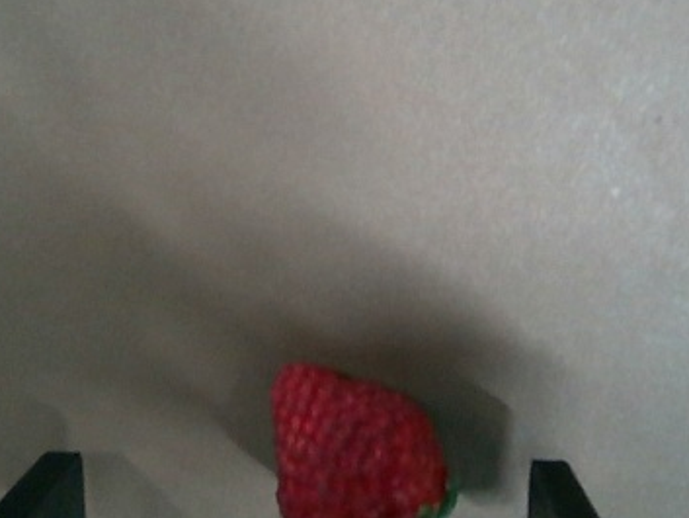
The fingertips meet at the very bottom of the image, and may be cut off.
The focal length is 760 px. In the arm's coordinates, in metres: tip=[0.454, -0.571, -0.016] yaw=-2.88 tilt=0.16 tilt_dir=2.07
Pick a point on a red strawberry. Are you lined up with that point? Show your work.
Red strawberry: at (364, 475)
Going straight down, the gripper lands at: (308, 501)
Error right in the picture ≈ 0.011 m
Error up in the picture ≈ 0.026 m
Picture right, in the arm's axes = (cos(yaw), sin(yaw)) = (cos(-2.88), sin(-2.88)) = (-0.966, -0.259)
Picture up, in the arm's axes = (-sin(yaw), cos(yaw)) = (0.259, -0.966)
Move = error right * picture right + error up * picture up = 0.011 * (-0.966, -0.259) + 0.026 * (0.259, -0.966) = (-0.004, -0.028) m
New position = tip + move = (0.454, -0.571) + (-0.004, -0.028) = (0.450, -0.599) m
Distance to move = sqrt((-0.004)^2 + (-0.028)^2) = 0.028 m
Lined up (within 0.02 m)? 0.028 >= 0.02, so no
